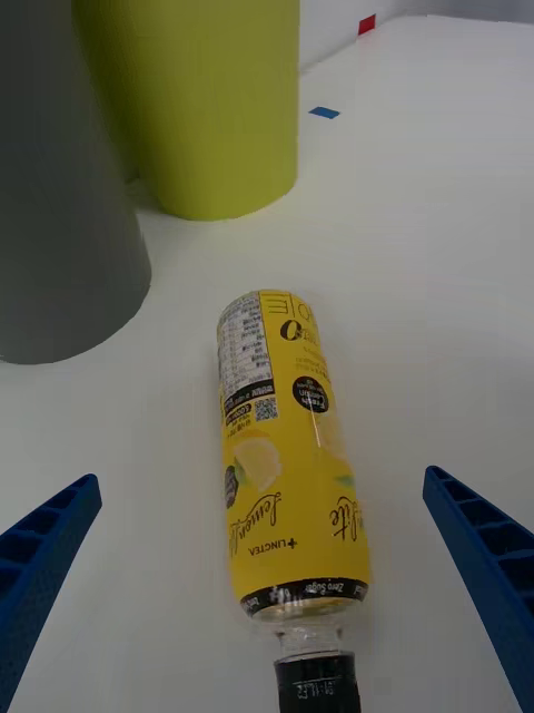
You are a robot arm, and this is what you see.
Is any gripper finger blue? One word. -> Yes
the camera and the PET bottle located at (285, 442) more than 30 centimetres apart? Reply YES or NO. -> NO
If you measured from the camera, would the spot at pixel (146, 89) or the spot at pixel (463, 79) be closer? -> spot at pixel (146, 89)
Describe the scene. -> A yellow bottle with a black cap lies on a white surface between two blue gripper fingers. Behind it stand a grey and a yellow-green rounded container. A small blue piece and a small red piece are visible farther back.
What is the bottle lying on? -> A white surface
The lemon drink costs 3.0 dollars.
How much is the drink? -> 3.0 dollars
